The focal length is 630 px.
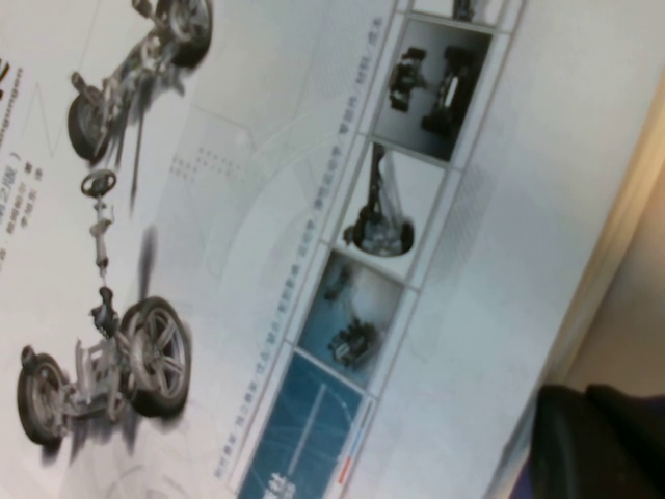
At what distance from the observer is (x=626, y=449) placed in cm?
9.1

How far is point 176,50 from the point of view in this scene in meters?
0.271

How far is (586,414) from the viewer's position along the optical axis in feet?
0.331

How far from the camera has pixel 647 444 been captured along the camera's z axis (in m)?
0.092

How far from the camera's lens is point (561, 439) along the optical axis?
9.8 cm

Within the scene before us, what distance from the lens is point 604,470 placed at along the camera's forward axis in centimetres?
8.5

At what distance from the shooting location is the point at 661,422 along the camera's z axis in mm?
98

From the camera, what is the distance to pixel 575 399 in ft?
0.351

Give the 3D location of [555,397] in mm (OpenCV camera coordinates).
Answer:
(38, 23, 109)

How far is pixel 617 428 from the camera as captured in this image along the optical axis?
0.097m
